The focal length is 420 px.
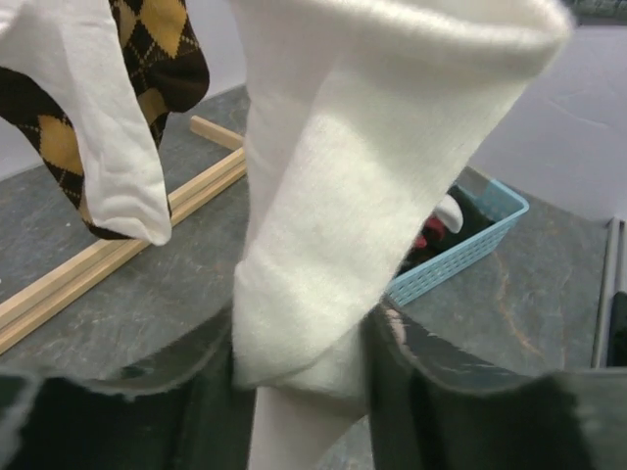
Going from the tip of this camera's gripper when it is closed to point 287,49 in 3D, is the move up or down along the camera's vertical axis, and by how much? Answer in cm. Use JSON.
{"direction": "up", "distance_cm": 5.8}

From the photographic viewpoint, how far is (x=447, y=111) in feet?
0.270

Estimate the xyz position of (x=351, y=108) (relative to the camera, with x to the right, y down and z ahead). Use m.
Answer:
(0.008, -0.025, 0.084)

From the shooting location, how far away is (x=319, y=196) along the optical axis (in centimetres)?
8.8

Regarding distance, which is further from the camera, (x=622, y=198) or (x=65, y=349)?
(x=622, y=198)

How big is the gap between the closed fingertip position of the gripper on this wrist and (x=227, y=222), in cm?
40.9

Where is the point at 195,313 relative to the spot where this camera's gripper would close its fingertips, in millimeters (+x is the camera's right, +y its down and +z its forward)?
(-120, 62, 284)

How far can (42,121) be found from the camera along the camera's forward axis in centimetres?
27.5

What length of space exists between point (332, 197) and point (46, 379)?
0.208 ft

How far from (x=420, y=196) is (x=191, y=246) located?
443 mm

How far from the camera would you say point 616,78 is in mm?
617

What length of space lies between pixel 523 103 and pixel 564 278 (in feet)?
1.002

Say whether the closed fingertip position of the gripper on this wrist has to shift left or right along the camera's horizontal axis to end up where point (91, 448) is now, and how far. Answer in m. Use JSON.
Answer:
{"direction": "left", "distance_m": 0.020}

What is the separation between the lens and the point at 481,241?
0.503 meters

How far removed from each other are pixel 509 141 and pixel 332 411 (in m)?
0.739

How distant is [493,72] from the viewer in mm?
76

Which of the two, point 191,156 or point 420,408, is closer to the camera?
point 420,408

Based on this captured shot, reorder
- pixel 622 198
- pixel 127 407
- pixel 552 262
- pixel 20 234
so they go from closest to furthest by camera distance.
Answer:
pixel 127 407 → pixel 20 234 → pixel 552 262 → pixel 622 198

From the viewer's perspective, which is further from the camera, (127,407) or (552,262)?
(552,262)

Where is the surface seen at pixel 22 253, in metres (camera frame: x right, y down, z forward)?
(-0.313, 0.019, 0.452)

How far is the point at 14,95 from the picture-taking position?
26.2 centimetres

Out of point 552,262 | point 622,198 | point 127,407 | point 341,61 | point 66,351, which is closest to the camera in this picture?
point 127,407

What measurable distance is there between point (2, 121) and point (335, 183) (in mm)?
603

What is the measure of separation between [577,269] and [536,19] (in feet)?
2.053

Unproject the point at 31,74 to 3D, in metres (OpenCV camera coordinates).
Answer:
(-0.161, -0.092, 0.241)

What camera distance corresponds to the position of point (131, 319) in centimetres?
41.5

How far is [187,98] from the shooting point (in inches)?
11.90
